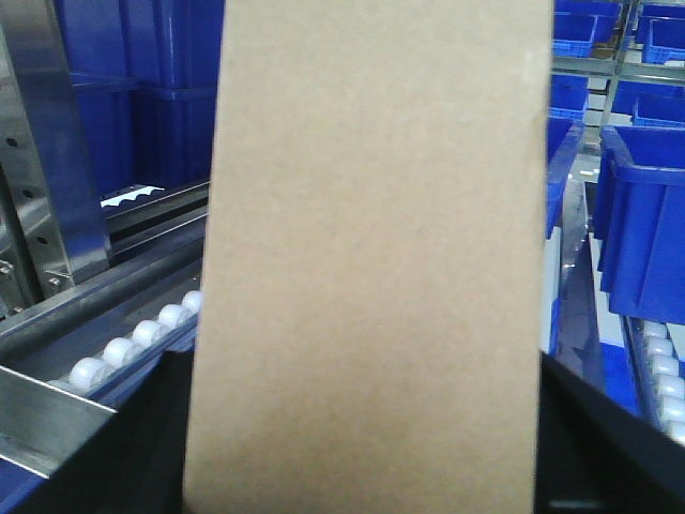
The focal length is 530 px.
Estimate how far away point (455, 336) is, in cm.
8.1
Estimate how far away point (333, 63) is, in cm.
8.1
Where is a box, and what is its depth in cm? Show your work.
Pixel: (375, 258)
Edge pixels: (204, 250), (541, 263)
Span in pixels = √((541 − 204)² + (263 − 250)²) = 337 px
Real span ≈ 5.1 cm
Distance = focal length × real span ÷ span in pixels = 530 × 5.1 ÷ 337 = 8.0 cm
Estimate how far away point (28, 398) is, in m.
0.405
